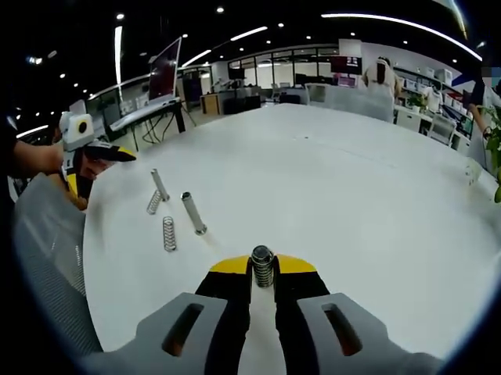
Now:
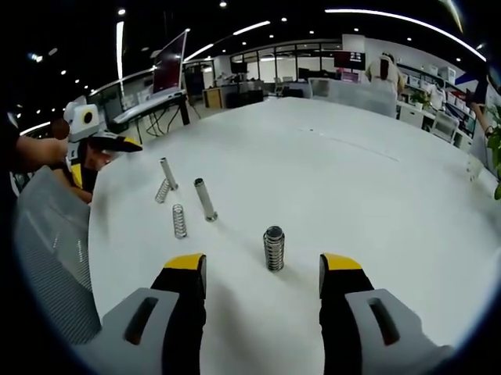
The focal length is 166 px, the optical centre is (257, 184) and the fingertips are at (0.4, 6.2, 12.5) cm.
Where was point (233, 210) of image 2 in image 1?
[222, 223]
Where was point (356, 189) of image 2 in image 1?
[351, 199]
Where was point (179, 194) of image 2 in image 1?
[170, 205]
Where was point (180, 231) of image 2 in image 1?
[169, 244]
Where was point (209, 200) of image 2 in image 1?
[197, 214]
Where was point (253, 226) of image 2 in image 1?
[242, 240]
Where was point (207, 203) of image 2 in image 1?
[195, 217]
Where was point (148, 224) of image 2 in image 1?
[140, 235]
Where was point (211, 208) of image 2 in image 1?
[200, 221]
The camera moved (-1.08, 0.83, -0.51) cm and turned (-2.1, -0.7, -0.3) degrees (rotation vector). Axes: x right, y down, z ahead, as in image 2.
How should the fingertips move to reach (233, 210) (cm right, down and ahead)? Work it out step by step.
Same point in image 1: (222, 223)
Lens distortion: small
Corrected for the turn = (222, 223) rotated by (2.1, 0.7, 0.3) degrees = (224, 216)
Parallax in x = 224 − 233 = -9 px, too small to triangulate
Estimated depth ≈ 21.5 cm
Right of the camera = (x − centre x) × depth / focal length = (233 − 257) × 21.5 / 166 = -3.1 cm
Down from the camera = (y − centre y) × depth / focal length = (210 − 184) × 21.5 / 166 = 3.4 cm
Offset = (right, down, depth) − fingertips = (-3.1, 3.4, 21.5) − (0.4, 6.2, 12.5) = (-3.5, -2.8, 9.0) cm
Would closing now pinch that exact spot? no
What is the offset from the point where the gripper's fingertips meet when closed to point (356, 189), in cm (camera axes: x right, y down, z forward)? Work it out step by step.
Same point in image 1: (351, 199)
Lens distortion: too large to triangulate
Estimated depth ≈ 22.7 cm
Right of the camera ≈ 15.5 cm
Down from the camera ≈ 0.9 cm
Offset = (right, down, depth) − fingertips = (15.5, 0.9, 22.7) − (0.4, 6.2, 12.5) = (15.1, -5.3, 10.2) cm
Would closing now pinch that exact spot? no
